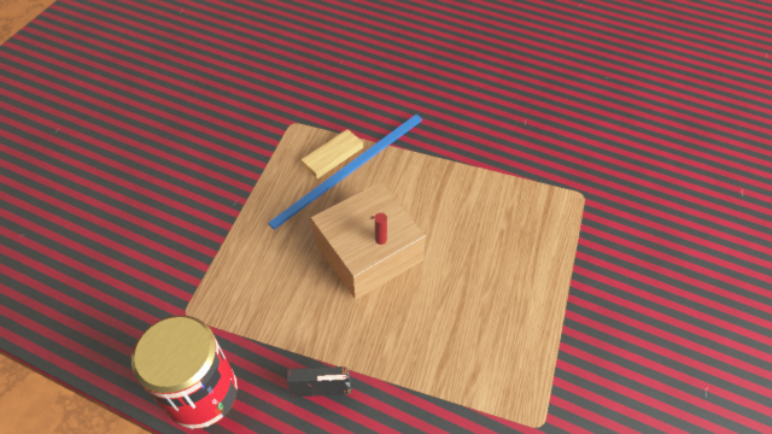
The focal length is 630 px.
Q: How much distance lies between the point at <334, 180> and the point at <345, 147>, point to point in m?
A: 0.05 m
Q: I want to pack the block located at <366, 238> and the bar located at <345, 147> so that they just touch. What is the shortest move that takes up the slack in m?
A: 0.08 m
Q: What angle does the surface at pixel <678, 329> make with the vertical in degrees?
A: 90 deg
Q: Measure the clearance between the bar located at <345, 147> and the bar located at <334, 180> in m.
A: 0.01 m
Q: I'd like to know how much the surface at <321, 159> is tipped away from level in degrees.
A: 1 deg
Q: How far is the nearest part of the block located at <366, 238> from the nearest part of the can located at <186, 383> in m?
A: 0.15 m
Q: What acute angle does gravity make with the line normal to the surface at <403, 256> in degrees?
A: 89 deg
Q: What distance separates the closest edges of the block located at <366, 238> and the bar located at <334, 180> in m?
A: 0.05 m
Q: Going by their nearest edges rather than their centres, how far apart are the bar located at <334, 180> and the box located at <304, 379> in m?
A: 0.20 m
